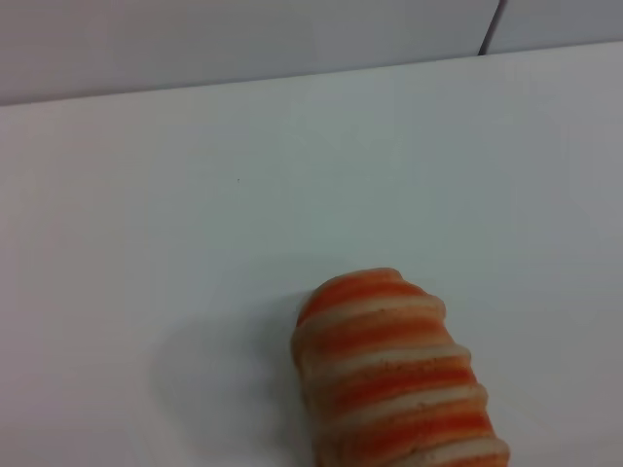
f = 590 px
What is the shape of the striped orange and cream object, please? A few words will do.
Elongated with a rounded end
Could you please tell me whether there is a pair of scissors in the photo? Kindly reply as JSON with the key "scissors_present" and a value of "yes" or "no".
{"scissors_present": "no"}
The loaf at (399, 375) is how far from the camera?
20.3 cm
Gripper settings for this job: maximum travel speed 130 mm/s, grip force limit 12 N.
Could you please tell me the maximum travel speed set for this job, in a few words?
130 mm/s
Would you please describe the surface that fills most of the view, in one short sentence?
It is a plain, pale, smooth surface.
